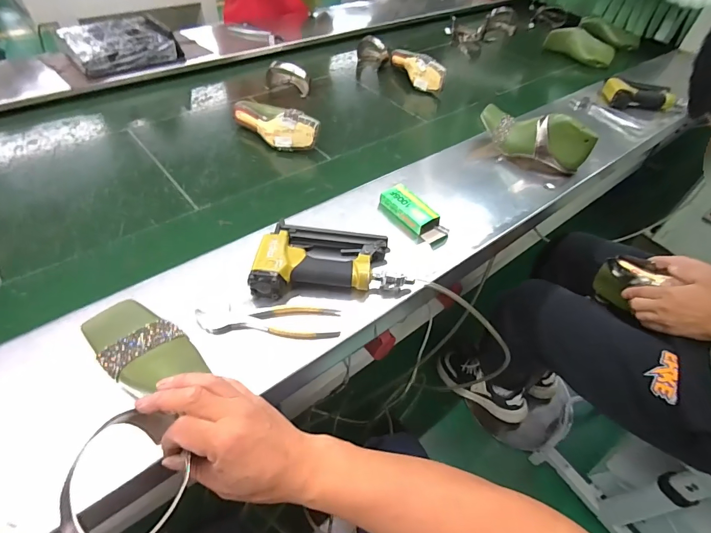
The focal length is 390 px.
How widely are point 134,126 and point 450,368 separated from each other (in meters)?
1.10

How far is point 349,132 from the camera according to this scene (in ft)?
3.15

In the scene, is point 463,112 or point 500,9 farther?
point 500,9

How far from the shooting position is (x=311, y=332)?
1.751 ft

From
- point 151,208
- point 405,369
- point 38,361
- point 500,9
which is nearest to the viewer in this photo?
point 38,361

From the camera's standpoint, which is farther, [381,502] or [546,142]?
[546,142]

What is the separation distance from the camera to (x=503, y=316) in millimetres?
911

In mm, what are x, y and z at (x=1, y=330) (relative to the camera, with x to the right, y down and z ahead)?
(-496, 89, 551)

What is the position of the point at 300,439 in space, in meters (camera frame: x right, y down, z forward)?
(-0.051, 0.162, 0.367)

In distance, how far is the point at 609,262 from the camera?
86.1 cm

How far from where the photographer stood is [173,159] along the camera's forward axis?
2.744 ft

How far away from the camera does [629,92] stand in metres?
1.09

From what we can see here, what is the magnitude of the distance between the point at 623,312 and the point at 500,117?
48.4cm

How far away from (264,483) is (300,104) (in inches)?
37.67

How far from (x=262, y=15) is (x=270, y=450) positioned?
1564mm

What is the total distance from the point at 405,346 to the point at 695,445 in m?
0.59

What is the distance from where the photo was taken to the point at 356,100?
3.616ft

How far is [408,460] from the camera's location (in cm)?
36.4

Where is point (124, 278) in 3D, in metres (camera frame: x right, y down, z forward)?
(-0.381, 0.020, 0.649)

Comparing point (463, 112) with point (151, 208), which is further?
point (463, 112)

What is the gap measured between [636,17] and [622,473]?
1713 millimetres

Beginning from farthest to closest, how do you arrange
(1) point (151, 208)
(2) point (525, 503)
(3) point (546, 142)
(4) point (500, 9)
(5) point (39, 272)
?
(4) point (500, 9)
(3) point (546, 142)
(1) point (151, 208)
(5) point (39, 272)
(2) point (525, 503)

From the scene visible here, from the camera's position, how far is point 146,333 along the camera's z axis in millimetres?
453
